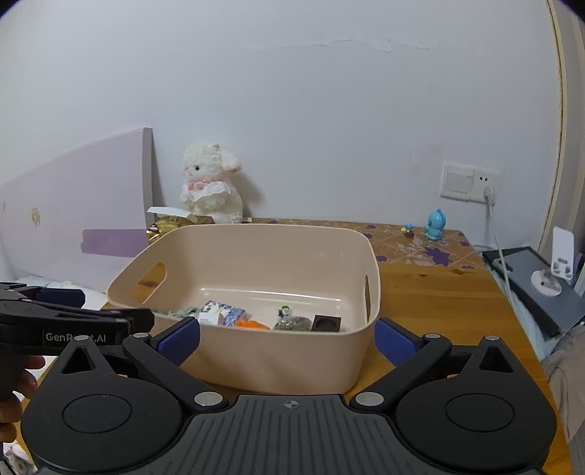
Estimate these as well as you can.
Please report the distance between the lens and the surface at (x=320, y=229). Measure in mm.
Approx. 384 millimeters
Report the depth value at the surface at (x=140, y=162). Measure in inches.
Approx. 26.0 inches
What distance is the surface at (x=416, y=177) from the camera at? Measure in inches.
Approx. 24.2 inches
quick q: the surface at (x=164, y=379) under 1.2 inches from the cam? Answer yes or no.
No
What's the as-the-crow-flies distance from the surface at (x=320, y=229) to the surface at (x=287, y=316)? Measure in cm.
Approx. 13.2 centimeters
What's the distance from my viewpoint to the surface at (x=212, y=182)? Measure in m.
Approx. 0.609 meters
